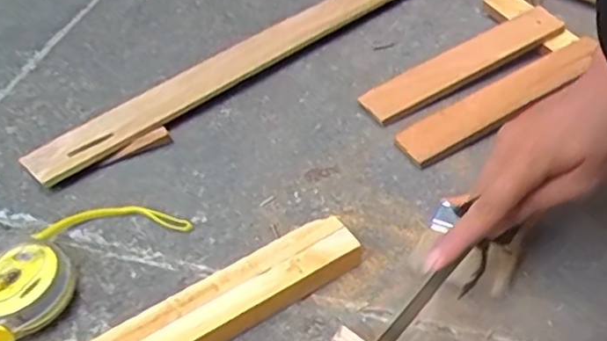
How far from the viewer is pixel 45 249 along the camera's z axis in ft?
1.537

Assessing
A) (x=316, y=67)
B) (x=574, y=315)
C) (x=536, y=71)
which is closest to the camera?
(x=574, y=315)

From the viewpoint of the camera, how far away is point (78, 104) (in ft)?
2.087

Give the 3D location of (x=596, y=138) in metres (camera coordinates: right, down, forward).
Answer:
(0.181, -0.020, 0.379)

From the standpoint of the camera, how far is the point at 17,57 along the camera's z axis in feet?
2.295

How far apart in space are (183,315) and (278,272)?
2.65 inches

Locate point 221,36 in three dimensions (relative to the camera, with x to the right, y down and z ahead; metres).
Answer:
(-0.087, -0.144, 0.698)

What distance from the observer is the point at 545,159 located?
1.228ft

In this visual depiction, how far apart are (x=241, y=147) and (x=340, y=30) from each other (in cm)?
18.2

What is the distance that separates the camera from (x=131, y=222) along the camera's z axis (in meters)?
0.517

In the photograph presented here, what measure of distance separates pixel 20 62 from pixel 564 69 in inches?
21.63

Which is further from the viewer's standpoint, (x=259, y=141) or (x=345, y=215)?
(x=259, y=141)

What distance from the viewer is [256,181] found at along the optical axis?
535mm

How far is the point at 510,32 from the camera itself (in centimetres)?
60.5

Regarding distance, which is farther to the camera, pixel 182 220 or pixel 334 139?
pixel 334 139

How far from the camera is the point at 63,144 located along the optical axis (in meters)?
0.582

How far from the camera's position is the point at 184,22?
0.721 metres

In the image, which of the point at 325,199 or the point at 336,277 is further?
the point at 325,199

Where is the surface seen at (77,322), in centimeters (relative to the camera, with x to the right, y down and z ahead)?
(-15.7, 10.7, 46.3)

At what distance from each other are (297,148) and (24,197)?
229 millimetres

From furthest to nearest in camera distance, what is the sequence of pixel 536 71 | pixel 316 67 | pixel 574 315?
pixel 316 67, pixel 536 71, pixel 574 315

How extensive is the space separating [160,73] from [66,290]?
0.976 feet

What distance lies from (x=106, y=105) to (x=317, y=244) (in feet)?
0.947
